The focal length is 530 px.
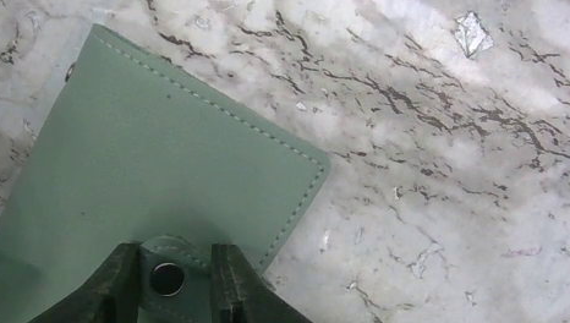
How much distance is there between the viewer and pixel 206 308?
0.525 ft

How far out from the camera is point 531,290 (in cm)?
17.0

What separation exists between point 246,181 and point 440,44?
6.6 centimetres

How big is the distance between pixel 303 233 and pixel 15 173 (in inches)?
3.67

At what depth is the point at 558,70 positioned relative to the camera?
15.8 cm

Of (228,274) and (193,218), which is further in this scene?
(193,218)

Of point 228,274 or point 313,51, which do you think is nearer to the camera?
point 228,274

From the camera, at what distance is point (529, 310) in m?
0.172

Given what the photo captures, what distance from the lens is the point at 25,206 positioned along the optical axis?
6.16 inches

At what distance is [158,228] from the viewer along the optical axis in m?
0.157

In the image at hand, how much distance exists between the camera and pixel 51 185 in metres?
0.155

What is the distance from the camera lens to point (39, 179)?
155 millimetres

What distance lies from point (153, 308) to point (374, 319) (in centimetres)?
7.0

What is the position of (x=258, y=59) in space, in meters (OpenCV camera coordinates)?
(-0.008, -0.029, 0.154)

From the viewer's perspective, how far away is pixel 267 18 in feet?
0.498

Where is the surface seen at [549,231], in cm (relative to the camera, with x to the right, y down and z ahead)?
(7.6, 2.1, 16.7)

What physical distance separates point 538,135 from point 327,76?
6.1cm

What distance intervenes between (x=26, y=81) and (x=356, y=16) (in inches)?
3.88

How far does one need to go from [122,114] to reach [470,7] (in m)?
0.100

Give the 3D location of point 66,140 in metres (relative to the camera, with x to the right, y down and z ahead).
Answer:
(-0.066, -0.007, 0.152)
